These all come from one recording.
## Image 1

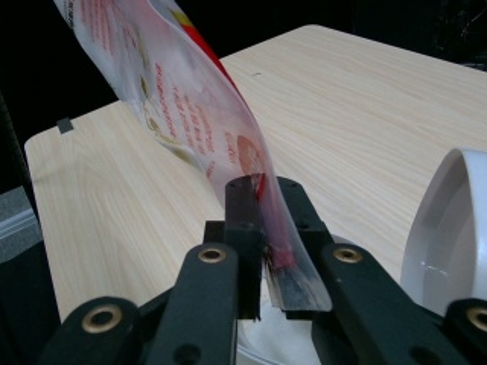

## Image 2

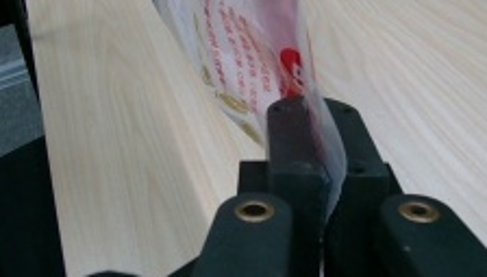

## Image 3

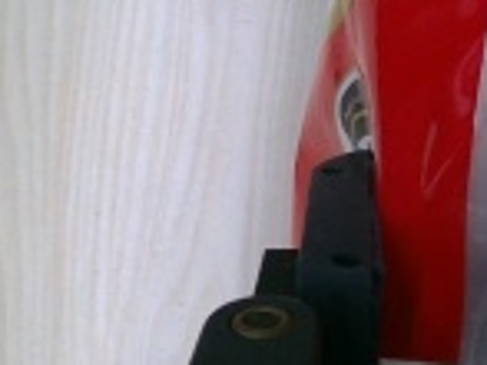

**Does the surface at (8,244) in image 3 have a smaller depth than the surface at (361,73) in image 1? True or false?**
true

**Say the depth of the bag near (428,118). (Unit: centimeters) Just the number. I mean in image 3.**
8.4

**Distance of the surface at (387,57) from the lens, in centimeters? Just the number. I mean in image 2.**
38.0

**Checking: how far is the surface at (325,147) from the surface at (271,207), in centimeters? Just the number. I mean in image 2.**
2.1

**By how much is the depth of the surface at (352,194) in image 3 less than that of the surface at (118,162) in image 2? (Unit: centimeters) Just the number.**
25.1

